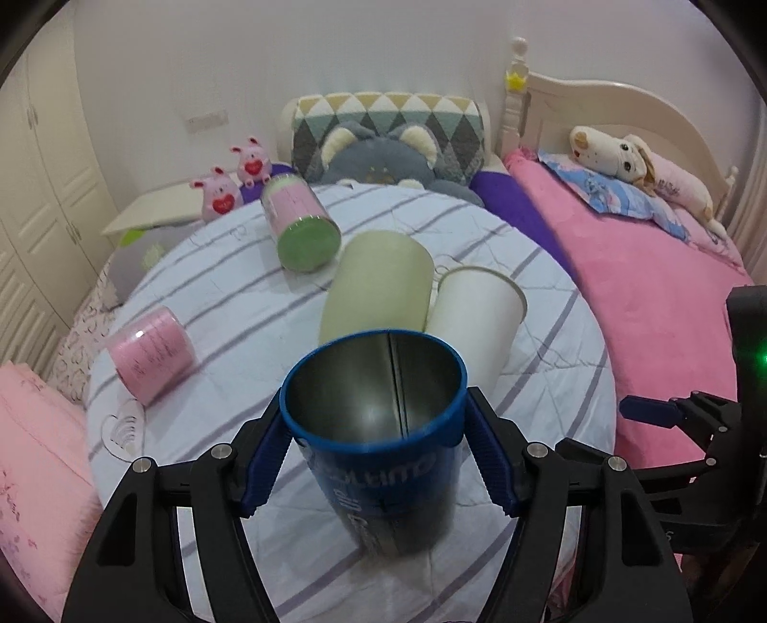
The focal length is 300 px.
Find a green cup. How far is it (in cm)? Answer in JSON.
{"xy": [378, 293], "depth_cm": 18.7}
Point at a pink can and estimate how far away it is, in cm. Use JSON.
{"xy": [151, 354], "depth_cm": 17.6}
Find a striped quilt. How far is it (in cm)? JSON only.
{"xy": [230, 287], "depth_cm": 28.7}
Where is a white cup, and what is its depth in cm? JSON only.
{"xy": [474, 317], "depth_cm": 17.7}
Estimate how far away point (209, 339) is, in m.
0.242
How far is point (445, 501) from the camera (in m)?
0.110
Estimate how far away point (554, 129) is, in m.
0.842
